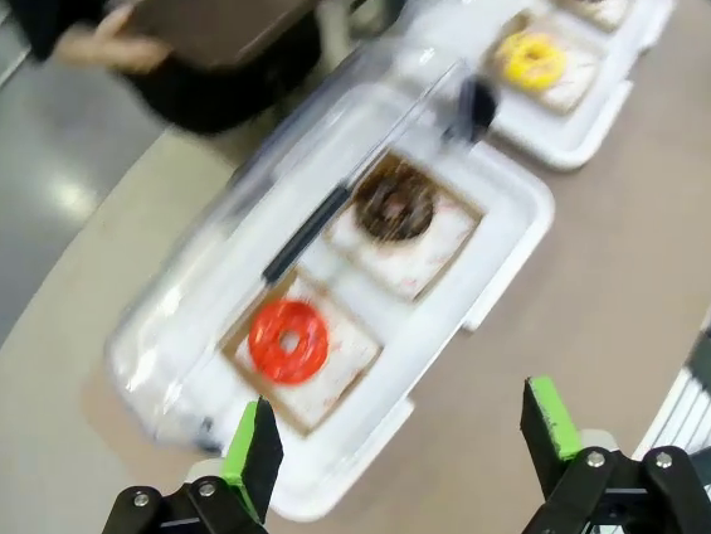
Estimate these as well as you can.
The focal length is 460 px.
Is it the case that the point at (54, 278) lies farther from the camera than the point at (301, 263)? yes
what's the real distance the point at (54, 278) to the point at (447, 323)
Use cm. 172
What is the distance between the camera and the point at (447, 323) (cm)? 48
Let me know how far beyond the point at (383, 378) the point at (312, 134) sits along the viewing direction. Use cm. 7
